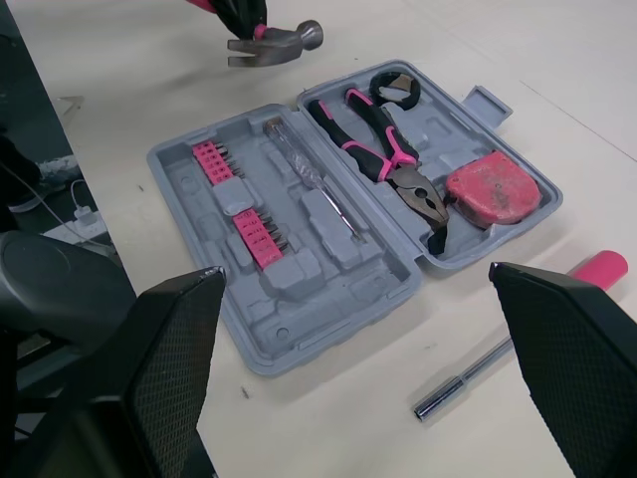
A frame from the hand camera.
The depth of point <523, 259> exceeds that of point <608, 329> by 21.1 centimeters.
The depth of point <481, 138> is 31.8 centimeters.
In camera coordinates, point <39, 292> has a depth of 33.1 centimeters.
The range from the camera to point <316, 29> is 28.6 centimeters.
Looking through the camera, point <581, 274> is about 25.2 centimeters away.
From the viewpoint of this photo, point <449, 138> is 32.3 centimeters away.
